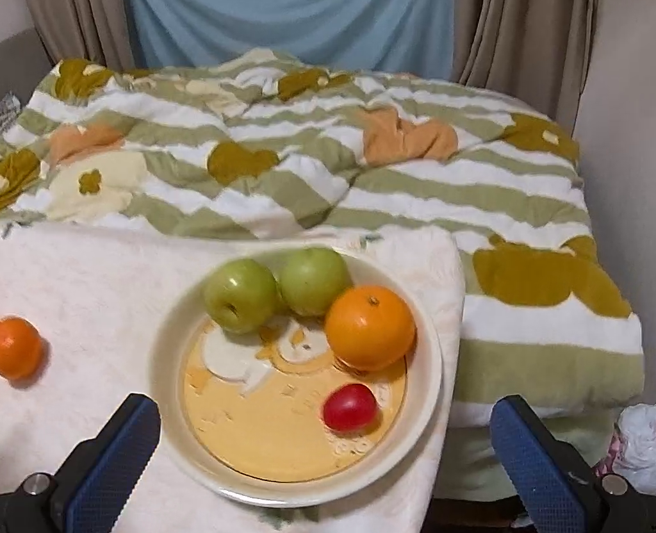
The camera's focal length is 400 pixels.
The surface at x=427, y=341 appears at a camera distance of 25.0cm.
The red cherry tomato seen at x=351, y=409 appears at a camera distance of 22.6cm.
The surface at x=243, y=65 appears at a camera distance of 113.7cm.
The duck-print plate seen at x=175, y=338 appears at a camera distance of 27.4cm.
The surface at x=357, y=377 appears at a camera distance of 26.4cm.
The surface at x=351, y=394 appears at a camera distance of 23.1cm.
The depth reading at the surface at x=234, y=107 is 99.4cm.
